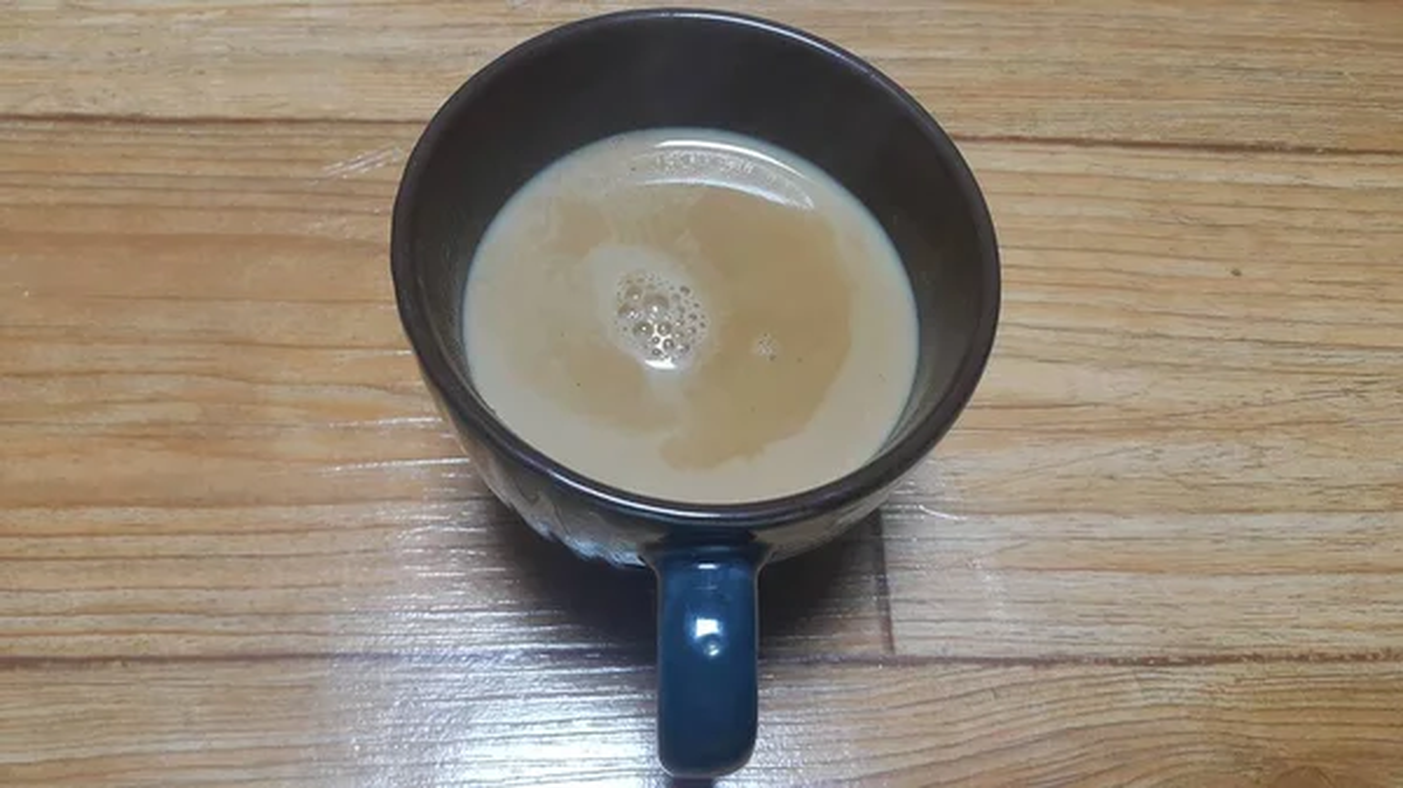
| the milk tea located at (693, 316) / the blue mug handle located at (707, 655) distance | 0.083 m. |
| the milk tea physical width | 0.080 m. |
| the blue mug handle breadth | 0.014 m. |
